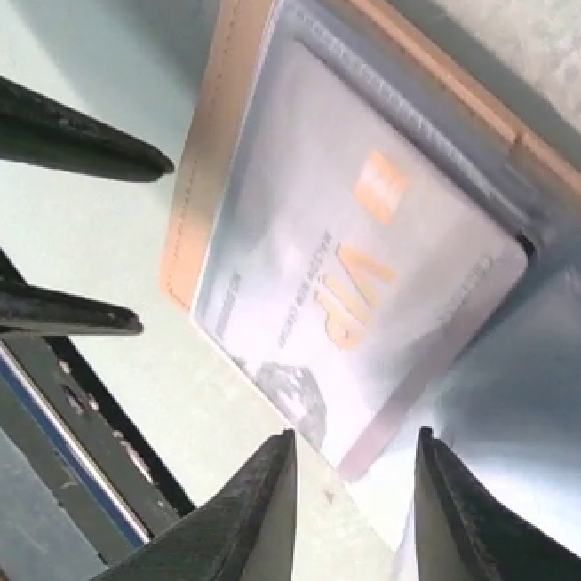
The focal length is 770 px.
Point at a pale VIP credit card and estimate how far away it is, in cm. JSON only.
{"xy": [363, 265], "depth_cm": 13.8}
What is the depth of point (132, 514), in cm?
33.5
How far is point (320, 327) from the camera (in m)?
0.157
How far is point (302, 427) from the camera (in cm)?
18.0
